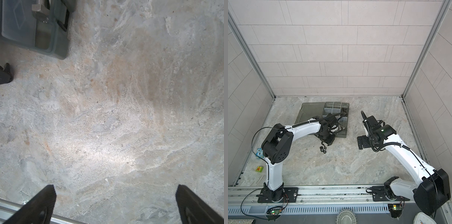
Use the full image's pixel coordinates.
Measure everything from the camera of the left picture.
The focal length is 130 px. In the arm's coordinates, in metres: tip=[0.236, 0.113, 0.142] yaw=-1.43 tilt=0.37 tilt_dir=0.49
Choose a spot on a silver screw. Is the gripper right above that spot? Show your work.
Silver screw: at (39, 8)
Spot straight below the gripper: (123, 141)
Gap right in the picture ≈ -0.120 m
Gap up in the picture ≈ 0.192 m
Picture right, in the arm's axes = (cos(yaw), sin(yaw)) = (cos(-1.43), sin(-1.43)) = (0.140, -0.990)
Picture up, in the arm's axes = (-sin(yaw), cos(yaw)) = (0.990, 0.140)
Move = gap right × picture right + gap up × picture up = -0.120 × (0.140, -0.990) + 0.192 × (0.990, 0.140) = (0.173, 0.146) m
Target = tip + move = (0.236, 0.113) + (0.173, 0.146) = (0.409, 0.259) m
Length of the move = √(0.173² + 0.146²) = 0.226 m
Lined up (within 0.02 m)? 0.226 ≥ 0.02, so no
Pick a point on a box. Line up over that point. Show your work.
Box: at (58, 50)
Spot straight below the gripper: (123, 141)
Gap right in the picture ≈ -0.092 m
Gap up in the picture ≈ 0.135 m
Picture right, in the arm's axes = (cos(yaw), sin(yaw)) = (cos(-1.43), sin(-1.43)) = (0.140, -0.990)
Picture up, in the arm's axes = (-sin(yaw), cos(yaw)) = (0.990, 0.140)
Move = gap right × picture right + gap up × picture up = -0.092 × (0.140, -0.990) + 0.135 × (0.990, 0.140) = (0.121, 0.110) m
Target = tip + move = (0.236, 0.113) + (0.121, 0.110) = (0.357, 0.223) m
Length of the move = √(0.121² + 0.110²) = 0.164 m
Lined up already (within 0.02 m)? 0.164 ≥ 0.02, so no
